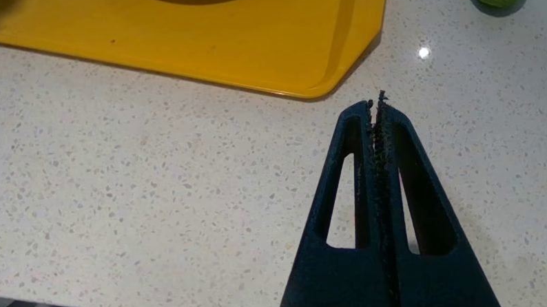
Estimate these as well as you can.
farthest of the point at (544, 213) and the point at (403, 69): the point at (403, 69)
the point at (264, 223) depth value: 29.3 centimetres
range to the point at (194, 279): 28.7 centimetres
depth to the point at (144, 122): 32.6 centimetres
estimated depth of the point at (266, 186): 30.1 centimetres
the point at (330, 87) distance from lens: 30.1 centimetres
